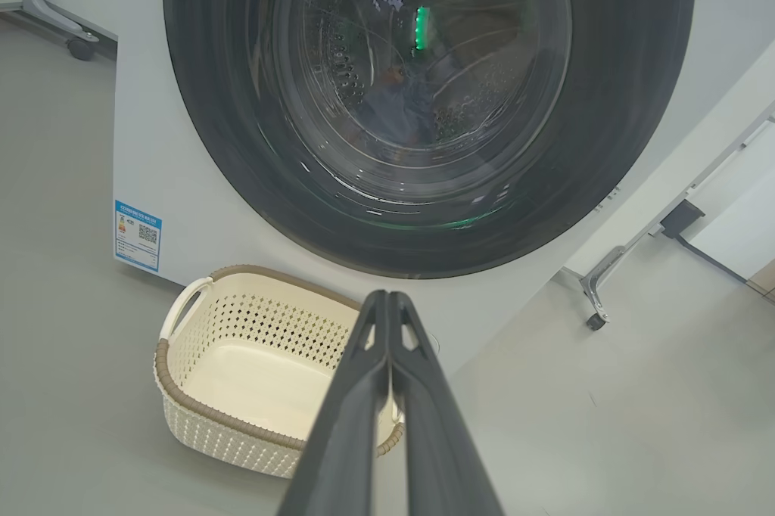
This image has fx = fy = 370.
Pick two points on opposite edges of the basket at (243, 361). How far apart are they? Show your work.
Actual size ≈ 21.2 cm
Edge pixels: (206, 454), (279, 272)
Size in pixels = √((279 - 206)² + (454 - 272)²) = 196 px
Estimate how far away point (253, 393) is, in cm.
45.8
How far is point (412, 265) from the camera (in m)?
0.439
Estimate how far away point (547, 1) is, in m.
0.326
